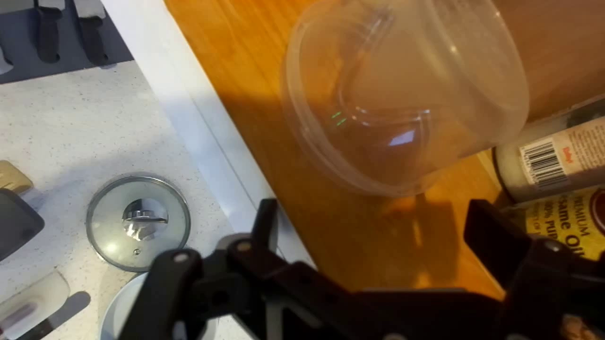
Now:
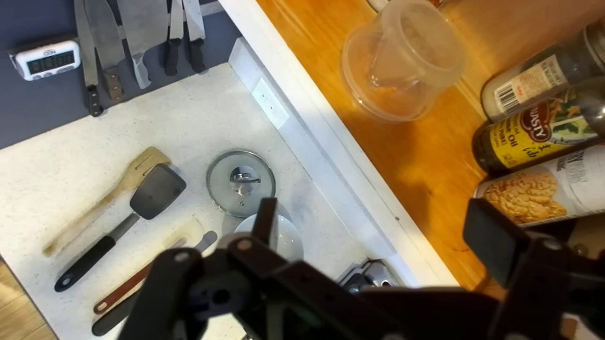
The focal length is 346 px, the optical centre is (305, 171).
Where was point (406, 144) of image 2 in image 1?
[395, 238]
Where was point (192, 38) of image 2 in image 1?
[81, 13]
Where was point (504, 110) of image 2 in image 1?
[536, 180]
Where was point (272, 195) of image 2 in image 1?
[184, 240]
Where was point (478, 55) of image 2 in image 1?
hidden
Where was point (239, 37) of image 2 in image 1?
hidden
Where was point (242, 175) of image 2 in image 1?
[140, 213]
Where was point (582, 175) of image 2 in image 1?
out of view
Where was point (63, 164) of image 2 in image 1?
out of view
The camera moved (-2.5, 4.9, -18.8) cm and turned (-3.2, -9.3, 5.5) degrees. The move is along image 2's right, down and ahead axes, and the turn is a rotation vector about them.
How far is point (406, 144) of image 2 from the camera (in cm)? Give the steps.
In image 1: (395, 238)
Lens distortion: small
With the camera's turn undone = (395, 238) rotated by (3.2, 9.3, -5.5) degrees = (463, 209)
Disparity in y = 209 - 144 = 65 px
Pixels from centre = 209 - 171 = 38 px
Depth = (focal length · move down - pixels from centre · move ahead) / disparity = (346 · 4.9 - 38 · (-18.8)) / 65 = (1695.4 - (-714.4)) / 65 = 2409.8 / 65 = 37.1 cm
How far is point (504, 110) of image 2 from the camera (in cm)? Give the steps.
In image 1: (536, 180)
Lens distortion: small
With the camera's turn undone = (536, 180) rotated by (3.2, 9.3, -5.5) degrees = (627, 132)
Disparity in x = 627 - 504 = 123 px
Pixels from centre = 627 - 305 = 322 px
Depth = (focal length · move right - pixels from centre · move ahead) / disparity = (346 · (-2.5) - 322 · (-18.8)) / 123 = (-865 - (-6053.6)) / 123 = 5188.6 / 123 = 42.2 cm
